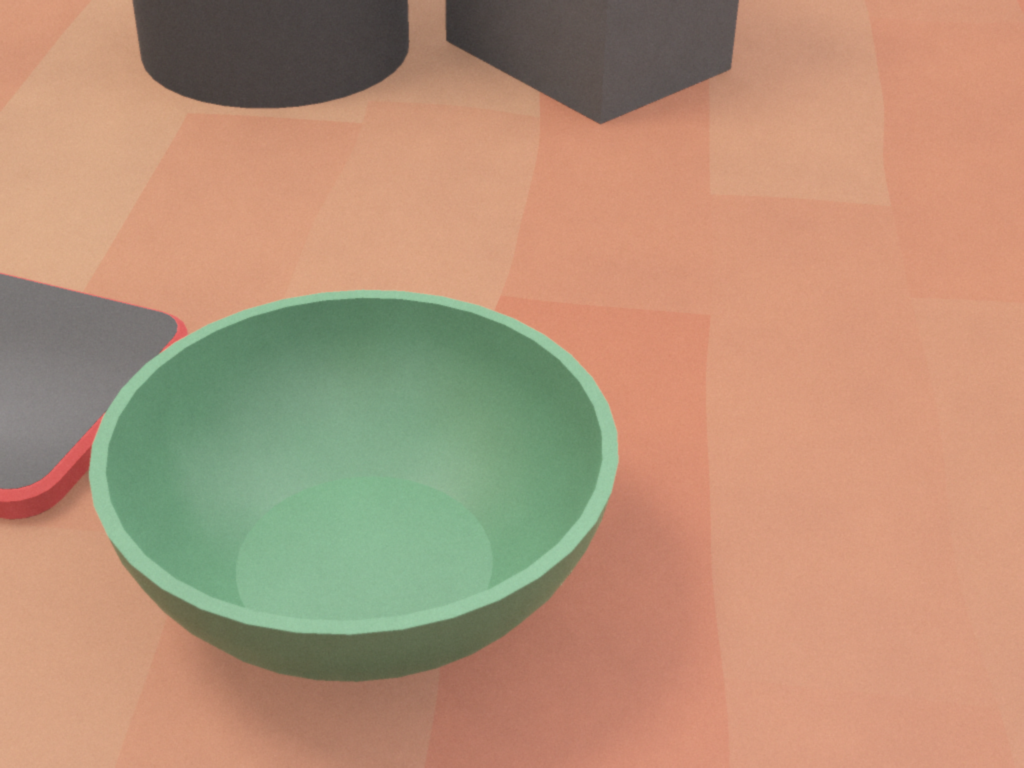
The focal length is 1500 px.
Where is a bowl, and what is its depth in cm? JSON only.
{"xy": [355, 480], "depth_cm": 32.1}
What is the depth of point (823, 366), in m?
0.363
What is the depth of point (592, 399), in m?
0.292
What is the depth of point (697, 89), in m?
0.476
